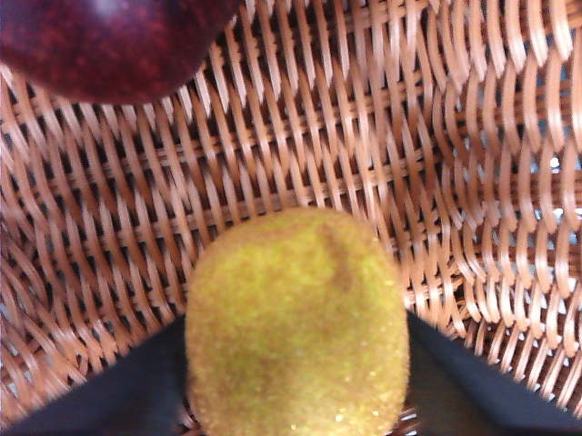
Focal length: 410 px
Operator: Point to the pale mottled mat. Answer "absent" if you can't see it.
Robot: absent
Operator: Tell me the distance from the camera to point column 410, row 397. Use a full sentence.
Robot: The camera sees point column 410, row 397 at a depth of 11.2 cm.
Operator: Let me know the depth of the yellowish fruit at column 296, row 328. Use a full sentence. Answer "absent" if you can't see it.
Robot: The image puts the yellowish fruit at column 296, row 328 at a depth of 8.8 cm.
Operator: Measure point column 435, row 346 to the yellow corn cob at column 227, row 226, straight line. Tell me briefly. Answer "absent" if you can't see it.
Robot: absent
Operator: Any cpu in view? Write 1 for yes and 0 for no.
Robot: 0
